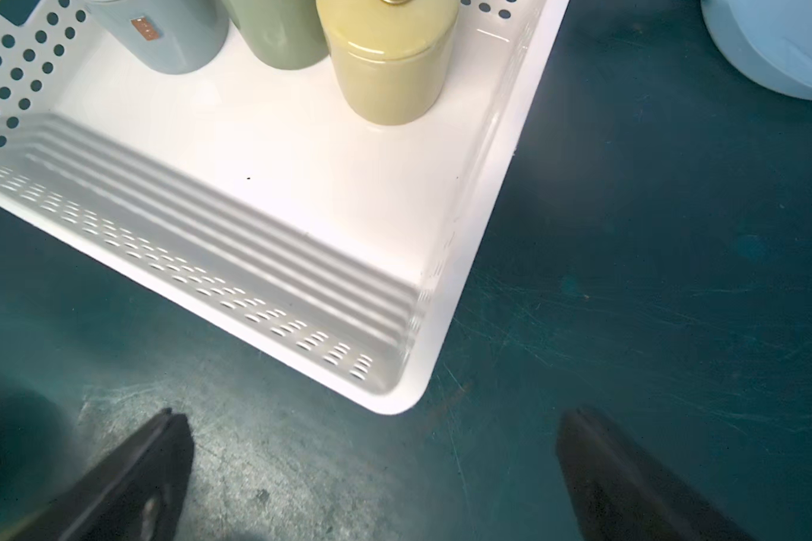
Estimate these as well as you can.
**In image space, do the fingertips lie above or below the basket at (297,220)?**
The fingertips appear below the basket at (297,220) in the 2D image.

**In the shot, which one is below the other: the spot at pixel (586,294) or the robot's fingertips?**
The robot's fingertips appear below the spot at pixel (586,294) in the shot.

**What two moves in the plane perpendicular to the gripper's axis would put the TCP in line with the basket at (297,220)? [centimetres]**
Move the gripper 5 centimetres left and 4 centimetres down.

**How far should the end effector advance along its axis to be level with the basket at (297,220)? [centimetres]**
About 19 centimetres.

